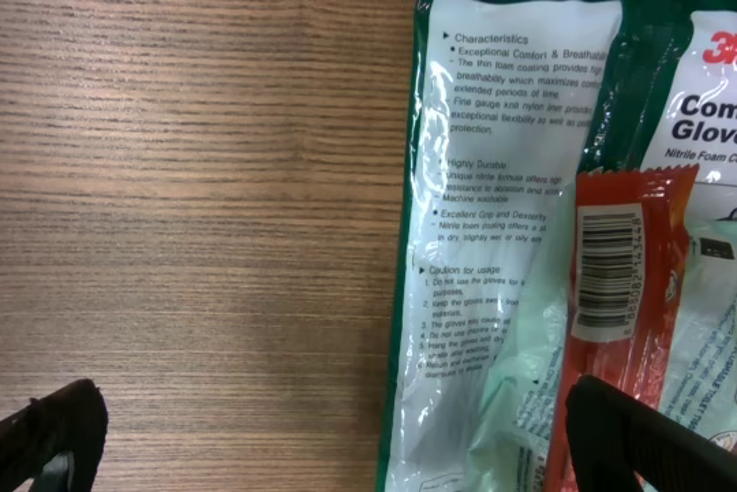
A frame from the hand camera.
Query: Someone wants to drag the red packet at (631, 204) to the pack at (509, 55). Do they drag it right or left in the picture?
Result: Left
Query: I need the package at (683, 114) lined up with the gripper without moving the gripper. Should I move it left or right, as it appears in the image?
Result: Left
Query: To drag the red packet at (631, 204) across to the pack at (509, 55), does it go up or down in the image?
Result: Up
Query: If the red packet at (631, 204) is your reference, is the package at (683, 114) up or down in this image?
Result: Up
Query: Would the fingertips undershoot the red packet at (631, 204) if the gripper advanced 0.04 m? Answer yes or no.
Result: No
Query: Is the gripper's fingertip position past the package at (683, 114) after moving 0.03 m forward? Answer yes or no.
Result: No
